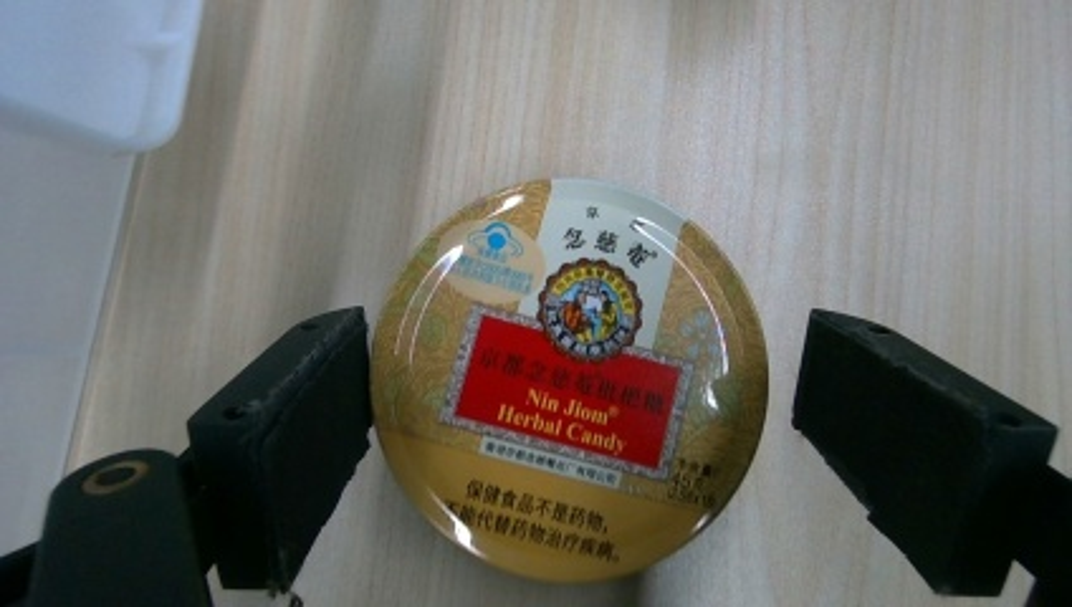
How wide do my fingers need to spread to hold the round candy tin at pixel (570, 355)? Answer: 2.7 inches.
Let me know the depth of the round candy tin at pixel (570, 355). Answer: 3.8 inches.
